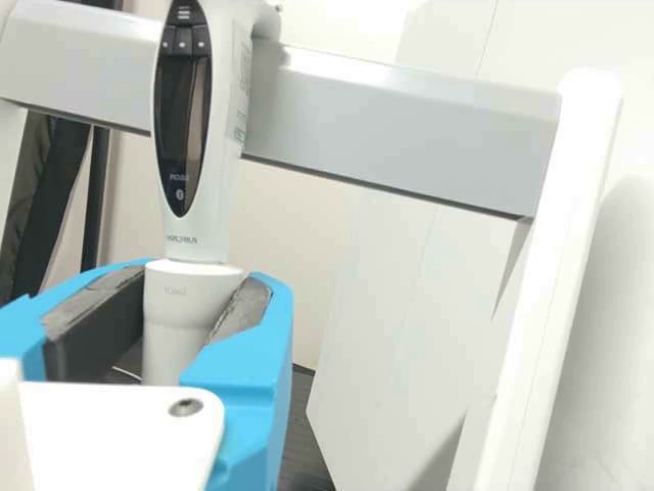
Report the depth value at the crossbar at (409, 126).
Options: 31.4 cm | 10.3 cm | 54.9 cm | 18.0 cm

18.0 cm

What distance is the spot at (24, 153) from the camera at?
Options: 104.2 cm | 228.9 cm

104.2 cm

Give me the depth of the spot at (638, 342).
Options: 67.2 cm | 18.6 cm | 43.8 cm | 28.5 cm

18.6 cm

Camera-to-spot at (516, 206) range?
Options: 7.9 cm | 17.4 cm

17.4 cm

